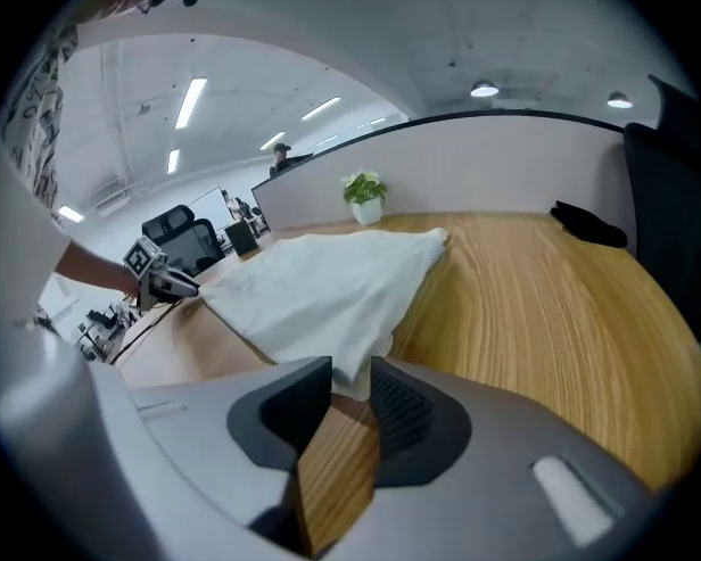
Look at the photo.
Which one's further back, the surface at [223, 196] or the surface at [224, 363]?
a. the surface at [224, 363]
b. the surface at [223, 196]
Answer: b. the surface at [223, 196]
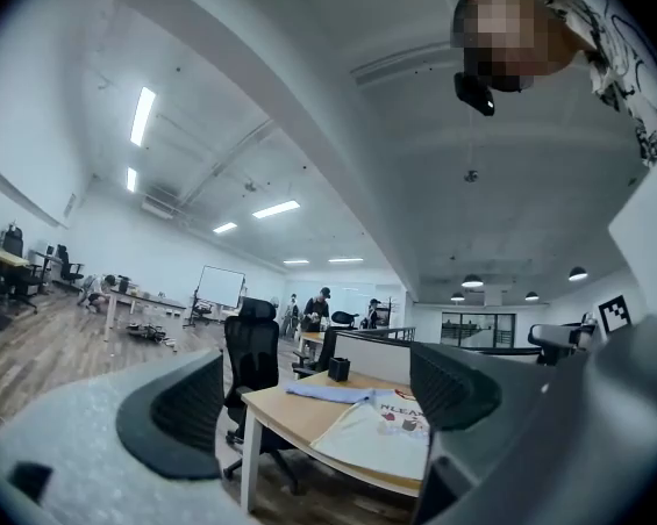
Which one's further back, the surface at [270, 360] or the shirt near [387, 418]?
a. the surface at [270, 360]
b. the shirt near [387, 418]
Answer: a. the surface at [270, 360]
